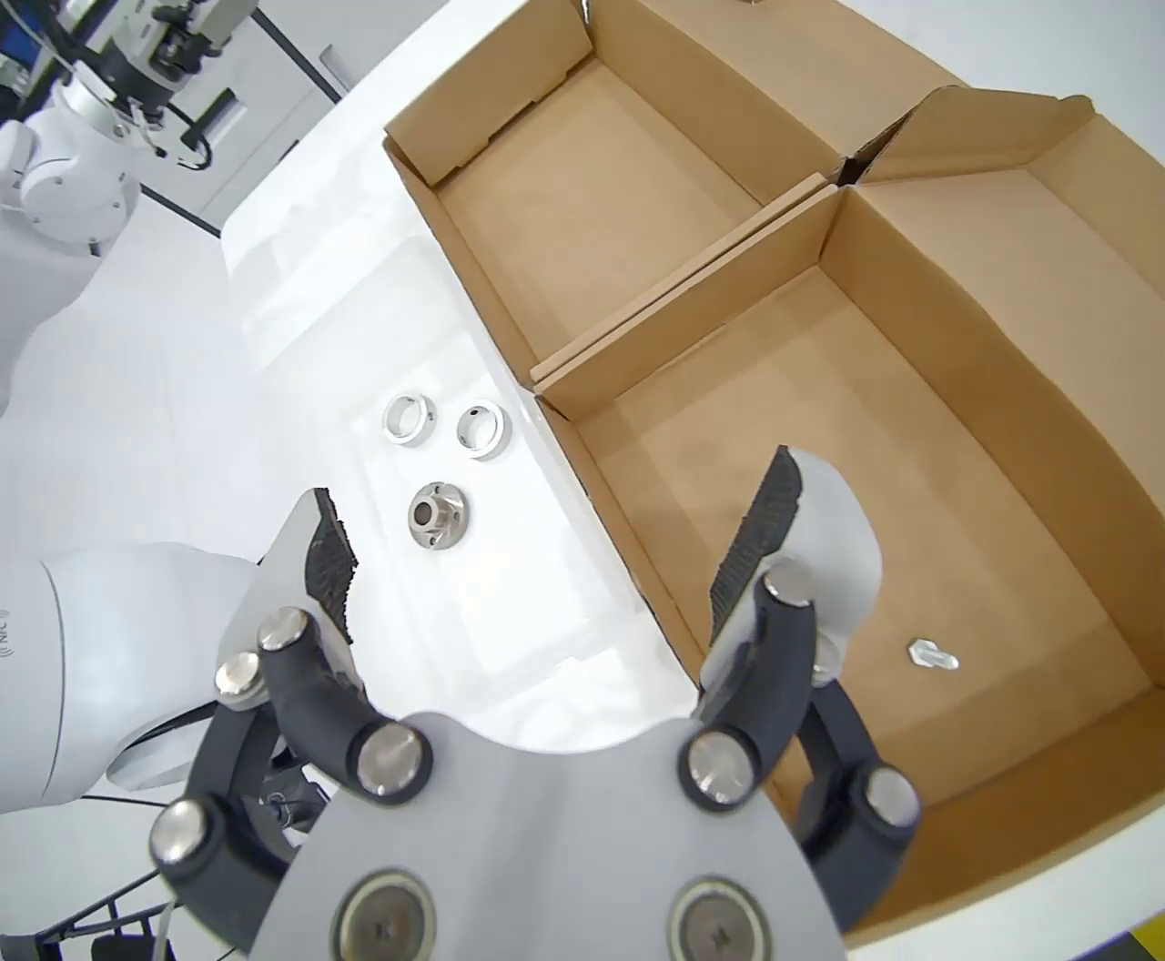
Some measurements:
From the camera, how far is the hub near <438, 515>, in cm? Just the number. 34.0
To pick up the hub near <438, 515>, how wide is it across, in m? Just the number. 0.048
